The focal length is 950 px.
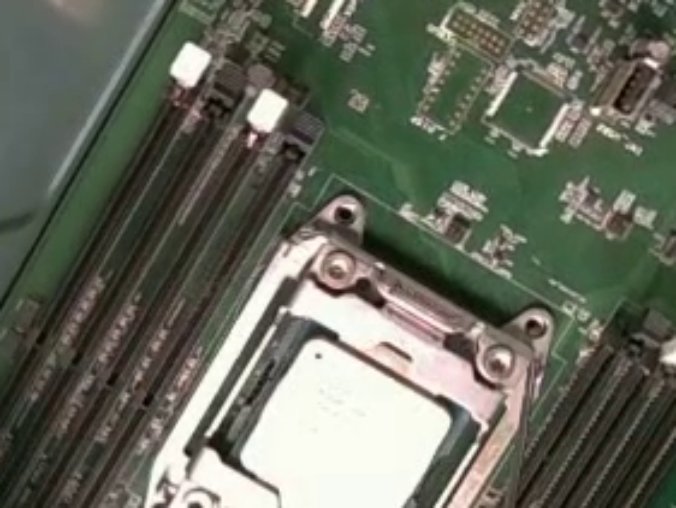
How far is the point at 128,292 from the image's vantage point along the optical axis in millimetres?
240

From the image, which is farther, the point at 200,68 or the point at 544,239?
the point at 544,239

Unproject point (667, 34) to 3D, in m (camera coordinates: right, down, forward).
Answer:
(0.083, -0.055, 0.239)

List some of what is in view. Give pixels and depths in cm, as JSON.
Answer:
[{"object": "cpu cover", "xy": [277, 294], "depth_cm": 24.1}]

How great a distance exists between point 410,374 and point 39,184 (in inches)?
3.99

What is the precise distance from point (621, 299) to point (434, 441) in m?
0.060

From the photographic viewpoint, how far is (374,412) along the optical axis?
0.239 metres

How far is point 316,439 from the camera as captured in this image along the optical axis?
0.239 metres

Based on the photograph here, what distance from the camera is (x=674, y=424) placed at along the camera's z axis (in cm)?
24.5

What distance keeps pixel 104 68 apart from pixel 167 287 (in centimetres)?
5.7

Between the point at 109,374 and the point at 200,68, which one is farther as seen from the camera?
the point at 109,374

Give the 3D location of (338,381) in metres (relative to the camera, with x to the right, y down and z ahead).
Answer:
(0.000, 0.031, 0.237)

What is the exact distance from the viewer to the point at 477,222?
243 millimetres

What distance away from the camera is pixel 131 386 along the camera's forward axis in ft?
0.799

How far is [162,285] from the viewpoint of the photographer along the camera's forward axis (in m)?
0.240

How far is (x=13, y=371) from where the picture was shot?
0.242m

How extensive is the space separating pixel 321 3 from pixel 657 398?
0.430 ft
